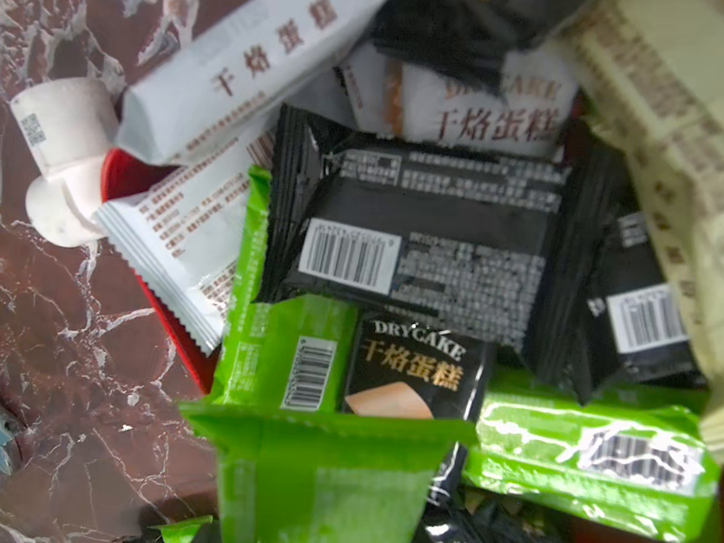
From the camera's point of view, is point [71, 155] or the bright green cookie packet at pixel [302, 473] farther away?
A) point [71, 155] B) the bright green cookie packet at pixel [302, 473]
Answer:
A
Tell me how far into the scene point [142, 145] sits, measured from the camera.
A) 15.8 centimeters B) 4.6 centimeters C) 8.5 centimeters D) 2.5 centimeters
Answer:
C
Is point [48, 222] set back farther from the camera than point [107, 230]?
A) No B) Yes
Answer:
B
